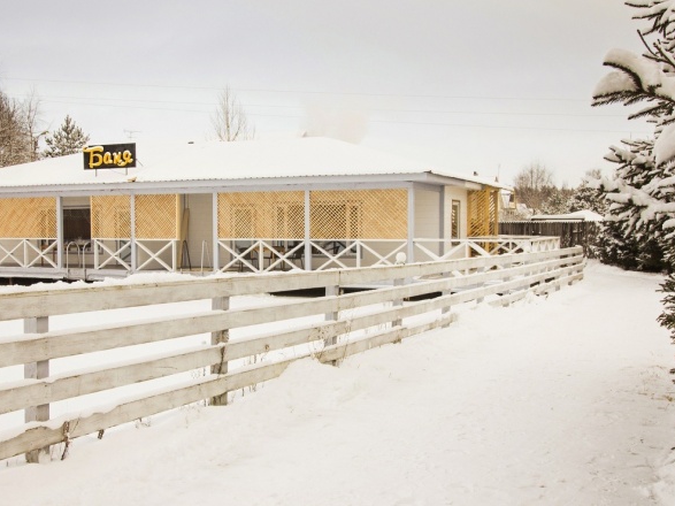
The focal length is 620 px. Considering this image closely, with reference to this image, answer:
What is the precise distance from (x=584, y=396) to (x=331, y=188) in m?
11.5

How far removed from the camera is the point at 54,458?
3776 mm

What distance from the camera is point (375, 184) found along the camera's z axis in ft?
53.5

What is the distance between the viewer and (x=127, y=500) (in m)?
3.33

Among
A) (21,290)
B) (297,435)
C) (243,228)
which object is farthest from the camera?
(243,228)

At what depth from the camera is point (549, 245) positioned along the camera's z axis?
22.3m

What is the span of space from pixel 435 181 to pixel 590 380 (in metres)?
10.3

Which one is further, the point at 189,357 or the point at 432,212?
the point at 432,212

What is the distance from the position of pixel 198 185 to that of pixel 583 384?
13385 mm

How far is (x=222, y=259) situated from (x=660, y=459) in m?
16.5

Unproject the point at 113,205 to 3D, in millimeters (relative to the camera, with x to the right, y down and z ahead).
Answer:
(-7136, -1518, 19395)

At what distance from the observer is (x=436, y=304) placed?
9.22 metres

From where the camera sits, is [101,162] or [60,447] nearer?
[60,447]

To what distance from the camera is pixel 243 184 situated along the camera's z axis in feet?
56.5

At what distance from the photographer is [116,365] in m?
4.16

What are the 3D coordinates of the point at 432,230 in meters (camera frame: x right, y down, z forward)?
(2.92, -0.69, 19.30)

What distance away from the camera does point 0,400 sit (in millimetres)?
3423

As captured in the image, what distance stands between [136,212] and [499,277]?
11.7 metres

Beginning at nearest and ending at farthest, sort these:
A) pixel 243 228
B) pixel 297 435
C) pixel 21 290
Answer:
pixel 21 290
pixel 297 435
pixel 243 228

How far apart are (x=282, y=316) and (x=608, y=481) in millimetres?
3026

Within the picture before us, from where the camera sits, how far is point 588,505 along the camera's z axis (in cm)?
358

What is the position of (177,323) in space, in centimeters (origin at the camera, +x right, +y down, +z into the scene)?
(-120, 53, 459)

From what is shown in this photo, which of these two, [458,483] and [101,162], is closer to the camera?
[458,483]
